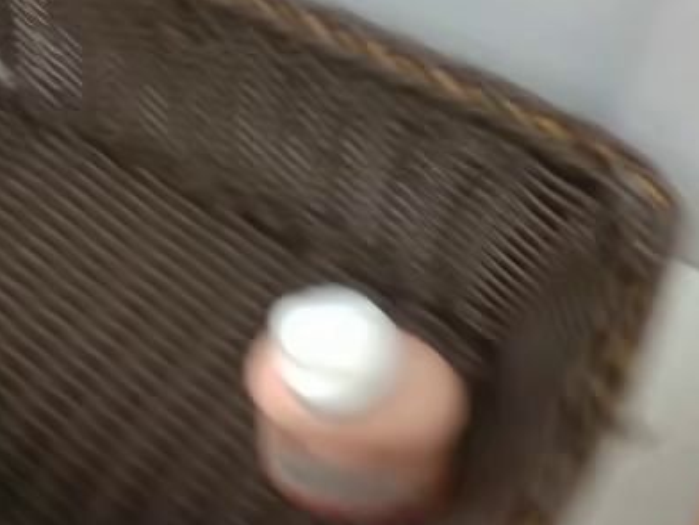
Input: Compute the distance from the fingertips to the small pink bottle at pixel (361, 406). Use m. Round it.
Output: 0.13m.
